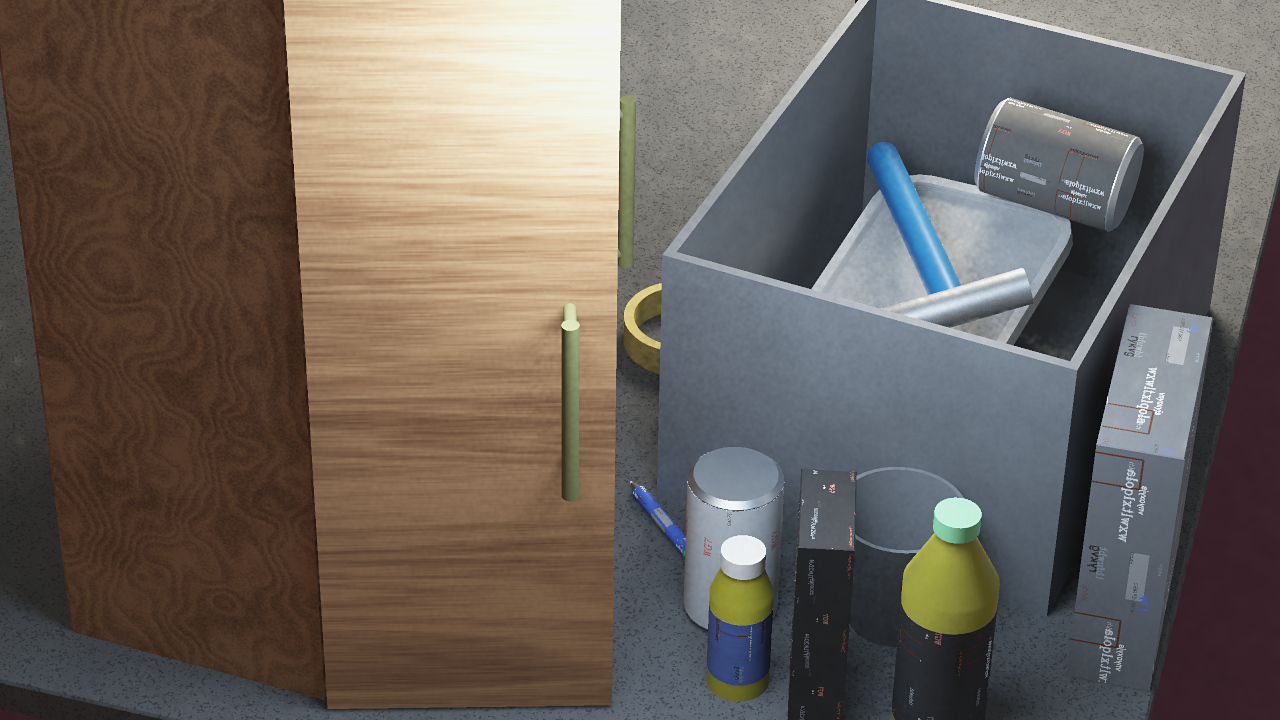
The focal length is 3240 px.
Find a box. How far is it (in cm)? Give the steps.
Location: (822, 594)
Opposite edges: (794, 594), (851, 597)
Apparent span = sqrt((851 - 794)**2 + (597 - 594)**2) = 57 px
Real span ~ 3.7 cm
Distance = focal length * real span / apparent span = 3240 * 3.7 / 57 = 210.3 cm
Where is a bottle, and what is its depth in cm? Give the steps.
Location: (946, 622)
Opposite edges: (900, 606), (996, 615)
Apparent span = sqrt((996 - 900)**2 + (615 - 606)**2) = 96 px
Real span ~ 6.3 cm
Distance = focal length * real span / apparent span = 3240 * 6.3 / 96 = 212.6 cm
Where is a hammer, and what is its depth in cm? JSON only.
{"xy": [933, 259], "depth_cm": 233.5}
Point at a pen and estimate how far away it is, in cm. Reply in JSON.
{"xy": [659, 516], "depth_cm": 234.0}
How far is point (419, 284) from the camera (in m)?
1.972
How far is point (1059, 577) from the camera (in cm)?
228.0
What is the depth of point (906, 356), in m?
2.195
